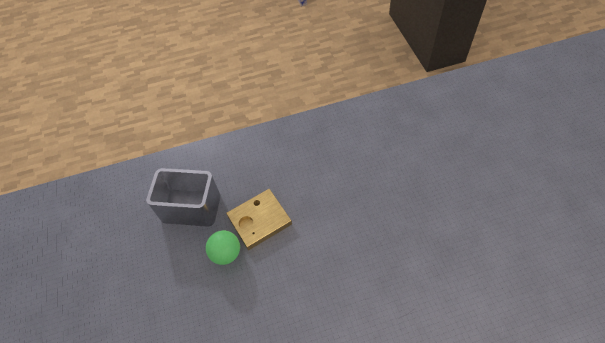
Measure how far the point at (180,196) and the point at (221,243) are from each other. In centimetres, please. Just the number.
16.2

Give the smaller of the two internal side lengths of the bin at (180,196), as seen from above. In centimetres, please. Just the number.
6.1

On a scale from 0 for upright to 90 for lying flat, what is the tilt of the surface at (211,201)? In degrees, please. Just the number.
0

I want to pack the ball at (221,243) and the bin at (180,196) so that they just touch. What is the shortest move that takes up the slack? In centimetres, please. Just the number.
3.5

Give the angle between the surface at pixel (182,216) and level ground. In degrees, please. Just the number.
90

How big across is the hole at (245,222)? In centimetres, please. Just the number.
2.6

